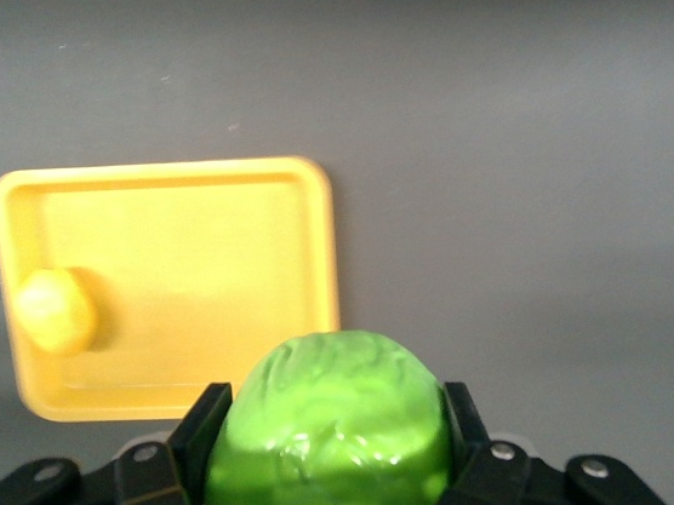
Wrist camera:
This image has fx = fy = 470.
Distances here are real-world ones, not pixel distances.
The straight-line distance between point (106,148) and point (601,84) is 19.7 inches.
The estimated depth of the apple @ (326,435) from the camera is 4.8 inches.
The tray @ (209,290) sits 19.8 inches from the camera.
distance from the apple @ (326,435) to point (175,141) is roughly 16.7 inches
